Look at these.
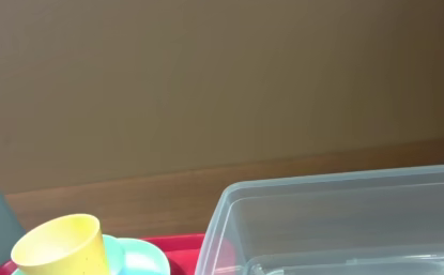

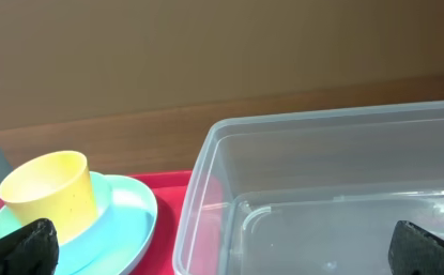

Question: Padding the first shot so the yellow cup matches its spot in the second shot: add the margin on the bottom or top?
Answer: bottom

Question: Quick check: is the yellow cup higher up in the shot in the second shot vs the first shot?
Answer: yes

